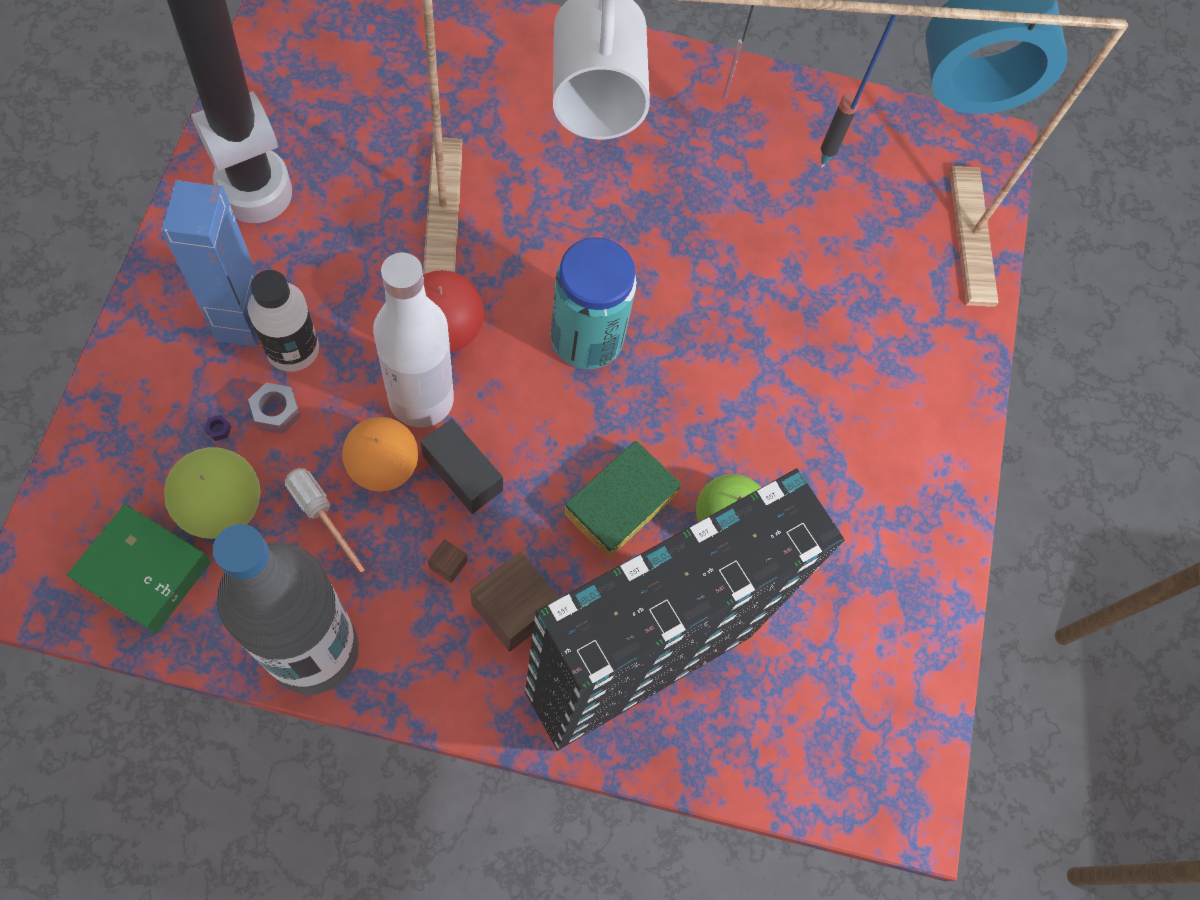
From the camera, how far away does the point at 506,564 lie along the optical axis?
954 mm

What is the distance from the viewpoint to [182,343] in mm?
1060

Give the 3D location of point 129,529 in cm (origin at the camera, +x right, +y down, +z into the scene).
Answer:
(-39.5, 6.7, 96.3)

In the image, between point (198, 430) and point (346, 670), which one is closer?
point (346, 670)

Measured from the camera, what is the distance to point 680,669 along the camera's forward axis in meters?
0.91

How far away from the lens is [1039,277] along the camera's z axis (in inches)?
86.16

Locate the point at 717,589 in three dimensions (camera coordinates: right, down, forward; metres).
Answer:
(0.073, 0.086, 0.709)

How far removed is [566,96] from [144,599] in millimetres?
541

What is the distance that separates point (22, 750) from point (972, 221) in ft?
5.03

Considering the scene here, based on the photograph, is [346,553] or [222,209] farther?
[346,553]

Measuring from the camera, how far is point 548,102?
1193 millimetres

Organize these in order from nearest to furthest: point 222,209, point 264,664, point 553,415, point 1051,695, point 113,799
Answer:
1. point 264,664
2. point 222,209
3. point 553,415
4. point 113,799
5. point 1051,695

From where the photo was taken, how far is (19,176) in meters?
2.08

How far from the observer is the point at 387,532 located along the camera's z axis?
1.01m

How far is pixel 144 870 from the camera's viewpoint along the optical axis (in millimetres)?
1683

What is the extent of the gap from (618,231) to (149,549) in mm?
530

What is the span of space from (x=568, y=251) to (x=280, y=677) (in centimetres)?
42.0
